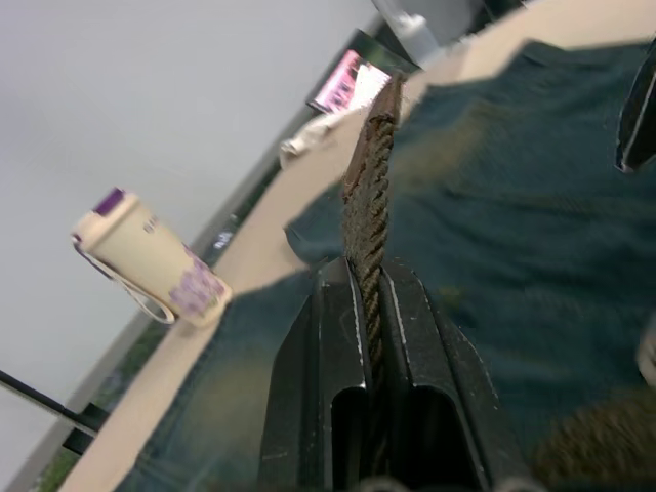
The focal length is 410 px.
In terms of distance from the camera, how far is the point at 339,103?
0.86 m

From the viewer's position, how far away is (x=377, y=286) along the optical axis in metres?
0.08

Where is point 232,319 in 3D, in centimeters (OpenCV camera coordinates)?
(-9.7, 7.6, 41.1)

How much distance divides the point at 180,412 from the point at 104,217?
0.678 feet

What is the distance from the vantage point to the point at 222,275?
21.59 inches

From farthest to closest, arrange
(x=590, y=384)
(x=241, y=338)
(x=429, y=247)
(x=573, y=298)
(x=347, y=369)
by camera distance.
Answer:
(x=241, y=338) → (x=429, y=247) → (x=573, y=298) → (x=590, y=384) → (x=347, y=369)

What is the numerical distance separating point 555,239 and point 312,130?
21.87 inches

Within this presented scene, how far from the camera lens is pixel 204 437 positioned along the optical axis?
317mm

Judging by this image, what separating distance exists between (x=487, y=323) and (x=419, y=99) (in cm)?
39.2

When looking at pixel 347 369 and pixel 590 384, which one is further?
pixel 590 384

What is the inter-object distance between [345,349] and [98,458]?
485 millimetres

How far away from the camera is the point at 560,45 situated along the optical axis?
39.4 centimetres

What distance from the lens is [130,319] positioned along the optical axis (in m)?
0.63

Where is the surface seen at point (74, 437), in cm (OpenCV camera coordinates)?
(-34.4, 26.1, 54.1)

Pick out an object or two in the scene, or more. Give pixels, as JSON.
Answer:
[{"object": "belt", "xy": [371, 196]}]

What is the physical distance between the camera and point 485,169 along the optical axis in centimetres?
31.4

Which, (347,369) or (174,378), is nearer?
(347,369)

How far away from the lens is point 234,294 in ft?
1.56
